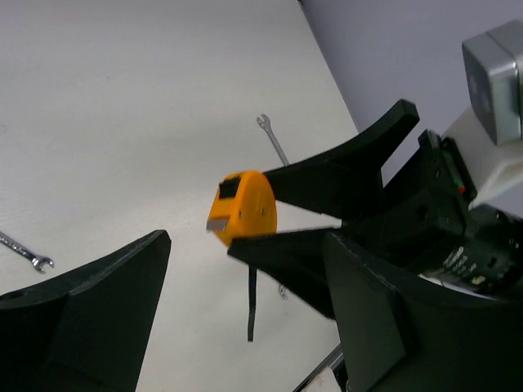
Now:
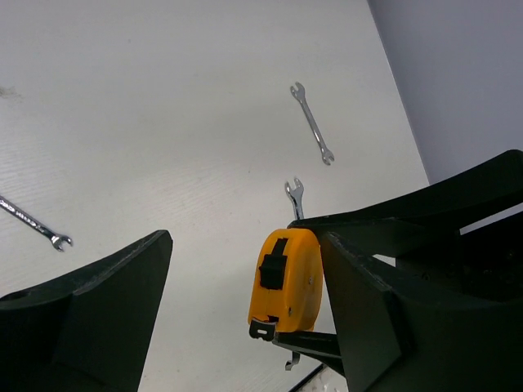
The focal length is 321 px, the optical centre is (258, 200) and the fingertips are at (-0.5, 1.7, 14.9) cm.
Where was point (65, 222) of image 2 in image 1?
[46, 245]
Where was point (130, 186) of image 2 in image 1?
[110, 209]
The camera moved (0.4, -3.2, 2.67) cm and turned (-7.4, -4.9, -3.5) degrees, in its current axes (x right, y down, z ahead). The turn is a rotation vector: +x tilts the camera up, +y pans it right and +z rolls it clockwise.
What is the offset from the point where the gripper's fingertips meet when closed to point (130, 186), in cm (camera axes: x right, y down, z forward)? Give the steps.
Match in image 1: (110, 209)
Lens distortion: small
With the camera's turn undone = (110, 209) rotated by (7.4, 4.9, 3.5) degrees = (142, 160)
Parallax in y = 160 - 186 = -26 px
Pixels from centre = 160 - 200 = -40 px
Depth = (focal length * move down - pixels from centre * move ahead) / parallax = (321 * (-3.2) - (-40) * 2.67) / (-26) = (-1027.2 - (-106.8)) / (-26) = -920.4 / (-26) = 35.4 cm
Right of the camera = (x - centre x) * depth / focal length = (130 - 258) * 35.4 / 321 = -14.1 cm
Down from the camera = (y - centre y) * depth / focal length = (186 - 200) * 35.4 / 321 = -1.5 cm
Offset = (right, down, depth) - fingertips = (-14.1, -1.5, 35.4) - (-0.5, 1.7, 14.9) = (-13.6, -3.2, 20.5) cm
Between the fingers? no
